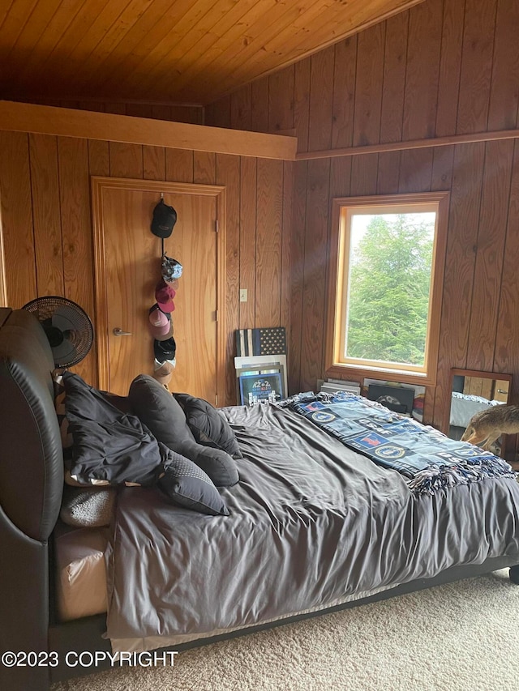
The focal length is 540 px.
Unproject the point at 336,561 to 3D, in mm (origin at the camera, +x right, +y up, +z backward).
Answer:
(284, -804, -2010)

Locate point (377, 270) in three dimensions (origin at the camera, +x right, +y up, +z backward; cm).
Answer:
(93, 59, -426)

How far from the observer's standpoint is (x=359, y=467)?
246 centimetres

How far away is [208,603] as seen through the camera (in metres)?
1.83

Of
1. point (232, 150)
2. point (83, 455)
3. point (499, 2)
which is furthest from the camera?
point (232, 150)

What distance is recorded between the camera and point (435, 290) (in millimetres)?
3939

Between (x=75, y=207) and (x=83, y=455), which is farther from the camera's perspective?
(x=75, y=207)

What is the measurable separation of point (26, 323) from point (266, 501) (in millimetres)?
1215

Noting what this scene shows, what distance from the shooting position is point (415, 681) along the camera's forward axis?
1927 mm

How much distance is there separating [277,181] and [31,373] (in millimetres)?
3183

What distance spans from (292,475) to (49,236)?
2.40 metres

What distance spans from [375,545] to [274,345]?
8.35 feet

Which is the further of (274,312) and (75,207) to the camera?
(274,312)

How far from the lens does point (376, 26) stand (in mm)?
3873

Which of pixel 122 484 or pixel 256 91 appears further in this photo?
pixel 256 91

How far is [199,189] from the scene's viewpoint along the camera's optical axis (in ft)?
13.3

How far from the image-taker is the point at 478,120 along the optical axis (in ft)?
11.8

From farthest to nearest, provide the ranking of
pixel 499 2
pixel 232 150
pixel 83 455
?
pixel 232 150, pixel 499 2, pixel 83 455

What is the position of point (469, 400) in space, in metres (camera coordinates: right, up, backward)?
(1.48, -0.39, -3.82)

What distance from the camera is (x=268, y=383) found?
4.46 meters

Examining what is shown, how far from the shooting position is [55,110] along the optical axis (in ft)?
11.5

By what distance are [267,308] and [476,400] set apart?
176cm

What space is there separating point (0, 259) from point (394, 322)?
285 centimetres
